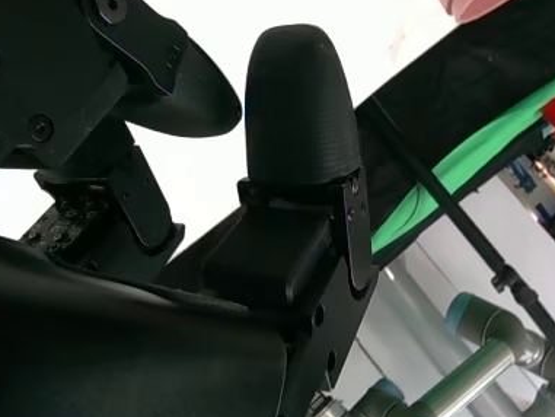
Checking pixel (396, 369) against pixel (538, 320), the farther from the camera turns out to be pixel (396, 369).
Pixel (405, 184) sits 2.9 ft from the camera.
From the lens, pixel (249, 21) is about 1.0 ft away.
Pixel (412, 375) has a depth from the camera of 6.3 ft.
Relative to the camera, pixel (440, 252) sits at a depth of 5.0 ft.
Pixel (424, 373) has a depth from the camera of 6.2 ft.
